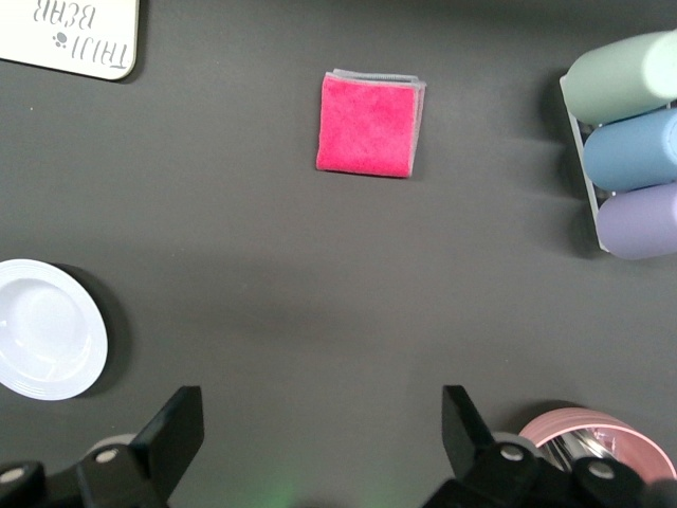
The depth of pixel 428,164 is 0.520 metres.
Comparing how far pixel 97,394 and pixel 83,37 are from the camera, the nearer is pixel 83,37.
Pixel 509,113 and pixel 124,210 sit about 0.530 metres from each other.
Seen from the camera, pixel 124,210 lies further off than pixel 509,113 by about 0.079 metres.
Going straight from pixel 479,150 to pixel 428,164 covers 0.064 metres.
